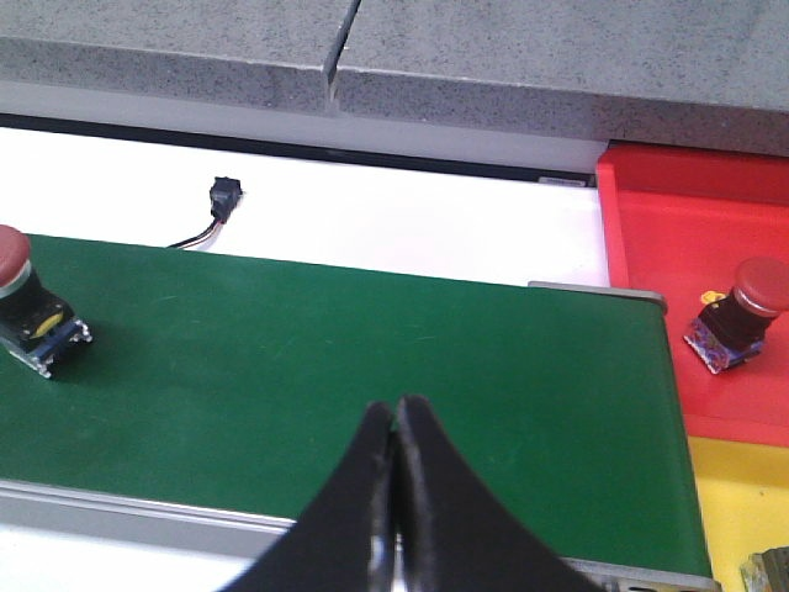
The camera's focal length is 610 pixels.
Q: how far left right up down to get on the yellow tray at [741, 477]
In centimeters, please. Roughly is fine.
A: Correction is 19 cm right and 16 cm down.
Q: Say how far the tool tip is from the red button at [760, 276]. In centimeters, please. Roughly is fine.
A: The red button at [760, 276] is 32 cm away.
Q: distance camera the yellow tray
In centimeters, please. Roughly is fine.
A: Somewhere near 35 cm.
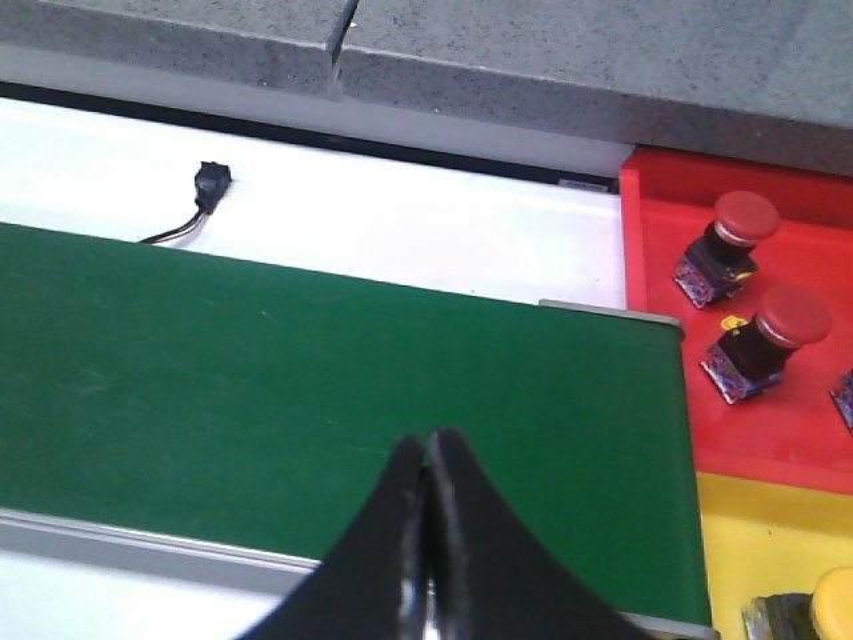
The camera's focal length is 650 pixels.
Q: how far left right up down to get on the yellow button at [833, 592]
In centimeters, please. Roughly is fine.
A: Correction is 16 cm right and 13 cm down.
Q: Say how far the tool tip is from the red cap at [795, 319]. In centimeters, please. Roughly is fine.
A: The red cap at [795, 319] is 30 cm away.
Q: distance camera the yellow tray at [775, 536]
In centimeters, please. Roughly is fine.
A: Somewhere near 35 cm.
